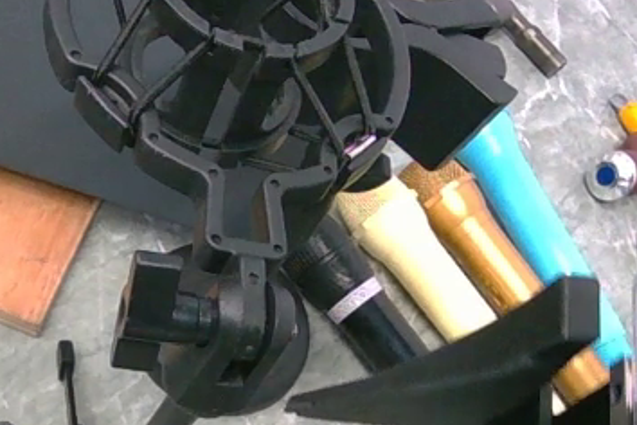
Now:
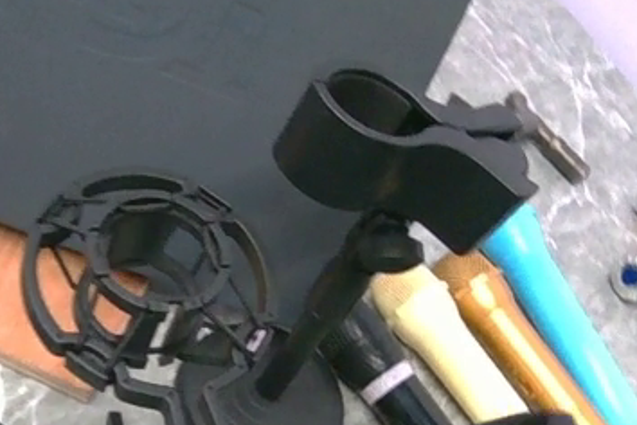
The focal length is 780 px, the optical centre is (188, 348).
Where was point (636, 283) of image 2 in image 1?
[611, 183]
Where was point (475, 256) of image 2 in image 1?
[450, 166]
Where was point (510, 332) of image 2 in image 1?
[481, 241]
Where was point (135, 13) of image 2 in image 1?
out of view
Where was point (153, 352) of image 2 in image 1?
moved
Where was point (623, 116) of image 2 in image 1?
out of view
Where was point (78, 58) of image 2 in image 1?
out of view
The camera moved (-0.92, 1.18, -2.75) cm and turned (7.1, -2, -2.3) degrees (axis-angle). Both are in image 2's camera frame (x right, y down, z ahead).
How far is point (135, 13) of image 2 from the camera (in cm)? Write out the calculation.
Match in image 1: out of view, so can't triangulate
Estimated depth ≈ 41.2 cm
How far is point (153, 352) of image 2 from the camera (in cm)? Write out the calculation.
Match in image 1: it moved, so can't triangulate
Estimated depth ≈ 26.8 cm
